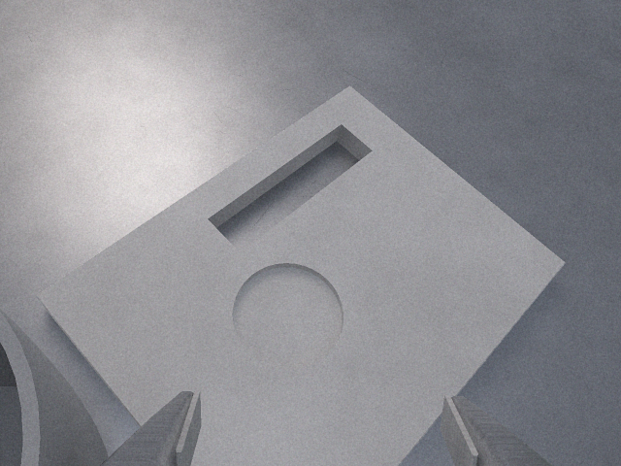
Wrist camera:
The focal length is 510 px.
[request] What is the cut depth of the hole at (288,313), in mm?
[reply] 4 millimeters
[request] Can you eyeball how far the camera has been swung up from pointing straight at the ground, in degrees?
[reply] 30°
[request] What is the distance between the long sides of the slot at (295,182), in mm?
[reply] 21 millimeters
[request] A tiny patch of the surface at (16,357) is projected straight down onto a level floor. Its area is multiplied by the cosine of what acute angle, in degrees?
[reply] 0°
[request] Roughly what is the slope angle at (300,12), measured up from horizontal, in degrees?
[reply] 0°
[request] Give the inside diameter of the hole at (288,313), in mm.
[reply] 44 millimeters
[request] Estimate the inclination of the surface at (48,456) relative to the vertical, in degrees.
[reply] 1°
